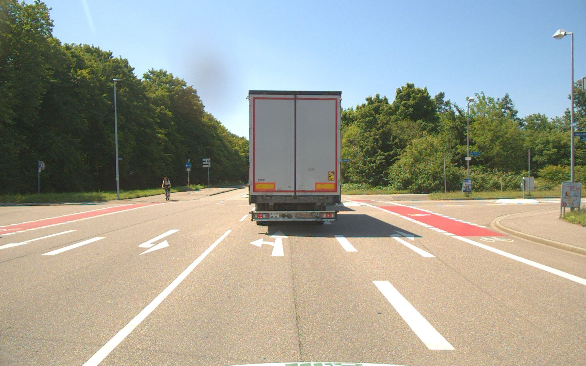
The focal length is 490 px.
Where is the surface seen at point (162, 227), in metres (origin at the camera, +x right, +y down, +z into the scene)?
(-4.18, 1.40, 15.18)

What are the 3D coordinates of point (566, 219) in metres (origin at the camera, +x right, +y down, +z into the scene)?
(8.69, 1.22, 15.96)

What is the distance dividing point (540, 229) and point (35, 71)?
43.0 meters

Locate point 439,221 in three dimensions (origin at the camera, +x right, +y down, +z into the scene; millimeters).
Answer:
(4883, 1379, 17055)

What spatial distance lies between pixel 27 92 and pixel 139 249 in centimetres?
3858

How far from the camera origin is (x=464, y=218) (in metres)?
18.2

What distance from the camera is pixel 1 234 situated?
549 inches

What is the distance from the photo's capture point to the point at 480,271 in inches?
323

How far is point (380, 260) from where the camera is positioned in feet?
30.5

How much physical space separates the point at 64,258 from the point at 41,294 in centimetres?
304

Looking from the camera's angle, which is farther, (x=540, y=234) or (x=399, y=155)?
(x=399, y=155)

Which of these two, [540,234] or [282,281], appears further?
[540,234]

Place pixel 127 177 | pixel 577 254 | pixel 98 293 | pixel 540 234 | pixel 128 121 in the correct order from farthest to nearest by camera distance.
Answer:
pixel 127 177
pixel 128 121
pixel 540 234
pixel 577 254
pixel 98 293

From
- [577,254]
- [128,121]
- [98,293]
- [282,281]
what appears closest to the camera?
[98,293]

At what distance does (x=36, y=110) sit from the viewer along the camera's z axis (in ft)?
160

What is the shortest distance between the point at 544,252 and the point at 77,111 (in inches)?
1851

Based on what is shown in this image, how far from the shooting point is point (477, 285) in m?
7.17

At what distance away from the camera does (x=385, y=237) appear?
507 inches

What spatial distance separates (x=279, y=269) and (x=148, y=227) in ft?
26.6

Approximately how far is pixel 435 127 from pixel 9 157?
43325 mm

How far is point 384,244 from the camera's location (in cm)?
1174

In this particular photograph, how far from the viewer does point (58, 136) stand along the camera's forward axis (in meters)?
49.0

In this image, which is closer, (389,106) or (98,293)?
(98,293)
